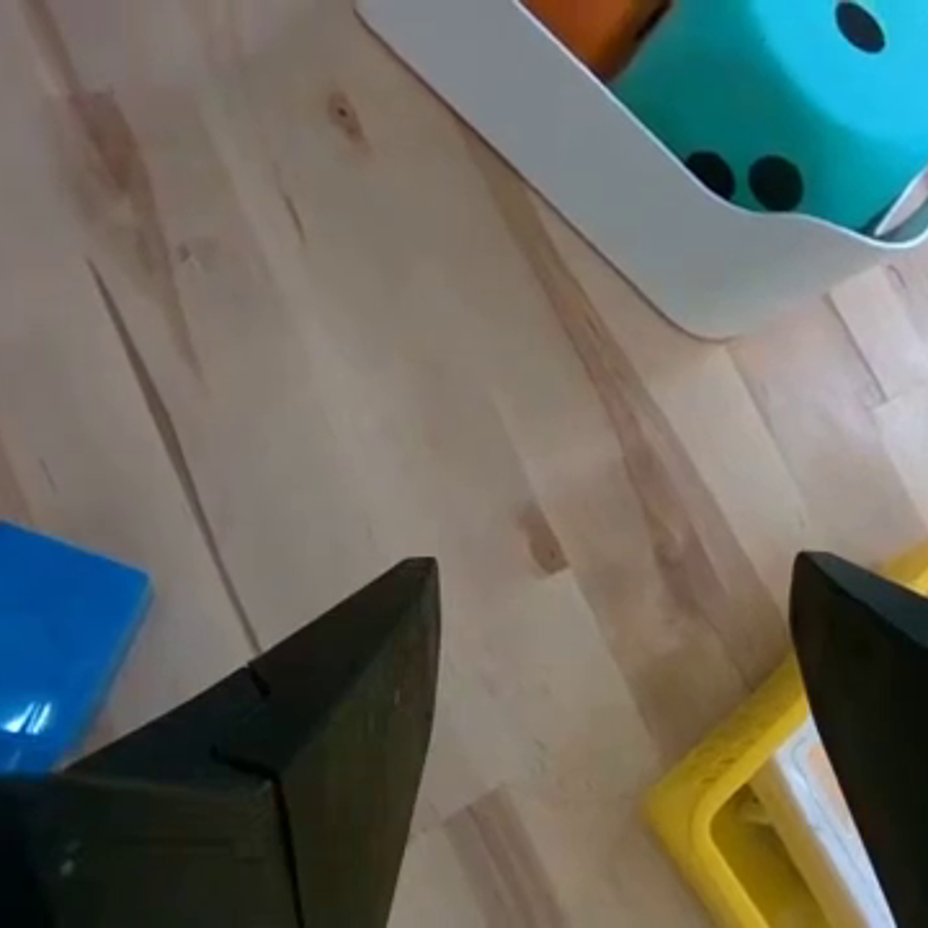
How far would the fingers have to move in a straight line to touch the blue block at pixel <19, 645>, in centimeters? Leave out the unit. 12.8
